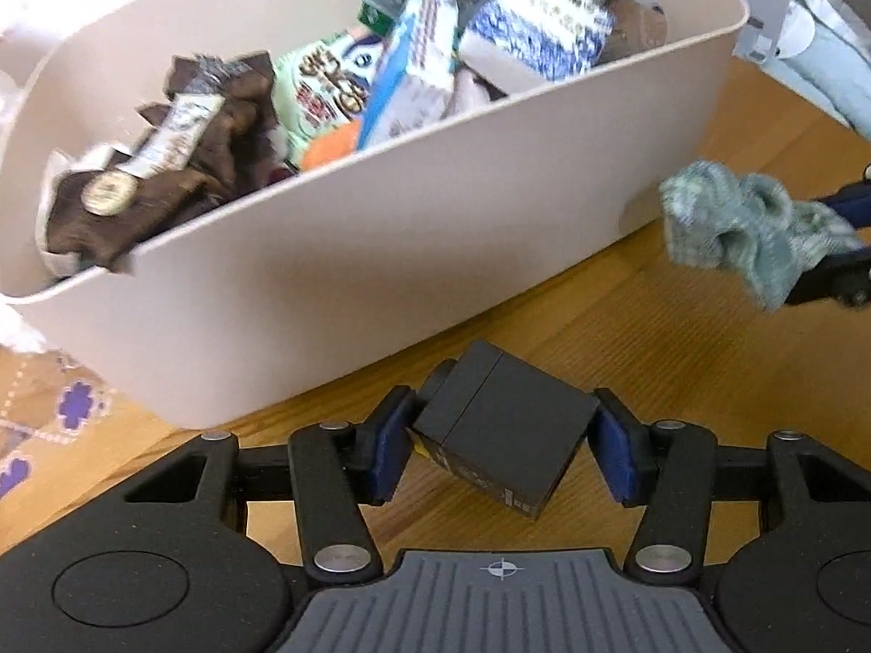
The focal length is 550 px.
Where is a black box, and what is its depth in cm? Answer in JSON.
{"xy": [498, 423], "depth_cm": 12.3}
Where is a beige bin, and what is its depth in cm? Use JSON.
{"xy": [357, 258], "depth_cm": 16.3}
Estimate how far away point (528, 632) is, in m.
0.049
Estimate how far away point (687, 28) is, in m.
0.222
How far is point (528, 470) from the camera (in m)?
0.116
